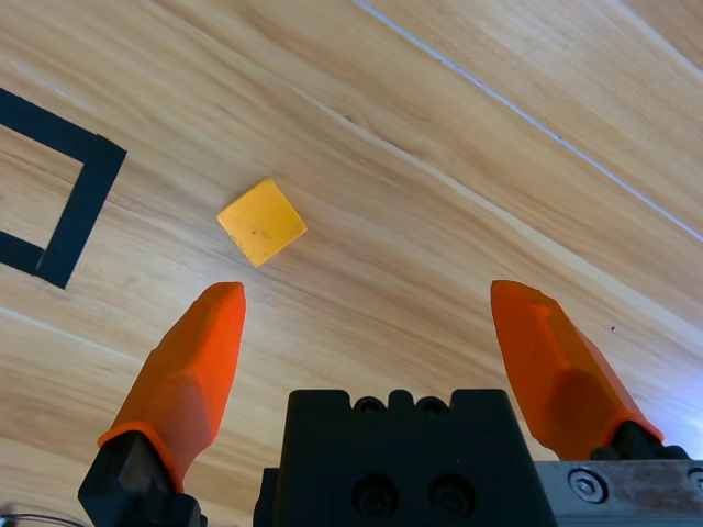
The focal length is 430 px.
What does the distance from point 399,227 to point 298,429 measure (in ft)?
0.82

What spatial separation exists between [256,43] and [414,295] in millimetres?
205

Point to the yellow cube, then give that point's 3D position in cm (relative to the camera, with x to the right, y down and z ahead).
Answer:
(261, 221), at (-6.0, -3.5, 28.9)

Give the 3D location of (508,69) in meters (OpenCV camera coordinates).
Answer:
(0.111, -0.143, 0.302)

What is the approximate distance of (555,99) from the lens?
31.3 cm

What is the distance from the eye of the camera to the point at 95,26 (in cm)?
25.4

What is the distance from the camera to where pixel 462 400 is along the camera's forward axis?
0.08 metres

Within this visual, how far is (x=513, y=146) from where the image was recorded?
1.035ft

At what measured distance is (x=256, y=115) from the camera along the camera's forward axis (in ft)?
0.92

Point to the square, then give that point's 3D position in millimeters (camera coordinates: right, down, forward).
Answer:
(77,209), at (-177, -41, 275)

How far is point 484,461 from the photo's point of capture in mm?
69

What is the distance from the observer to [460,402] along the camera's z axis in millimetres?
81

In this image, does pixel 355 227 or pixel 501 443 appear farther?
pixel 355 227

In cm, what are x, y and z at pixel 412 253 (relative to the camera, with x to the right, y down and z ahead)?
(4.6, -1.5, 32.1)

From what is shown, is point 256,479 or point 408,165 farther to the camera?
point 256,479

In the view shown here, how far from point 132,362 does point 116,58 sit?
0.657 feet

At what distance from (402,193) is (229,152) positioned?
12.2 cm

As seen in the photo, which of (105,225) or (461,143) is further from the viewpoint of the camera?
(461,143)

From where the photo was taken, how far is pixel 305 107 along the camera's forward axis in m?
0.28
